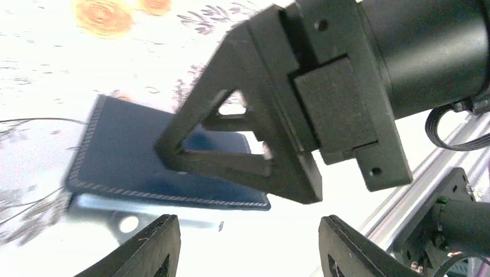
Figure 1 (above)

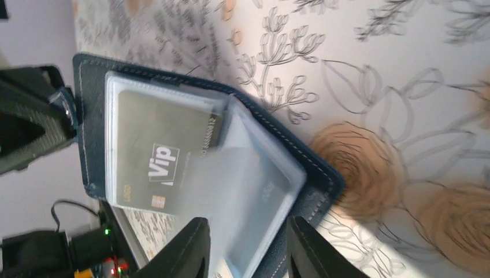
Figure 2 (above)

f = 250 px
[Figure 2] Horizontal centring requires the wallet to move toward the left.
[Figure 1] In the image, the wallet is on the left.
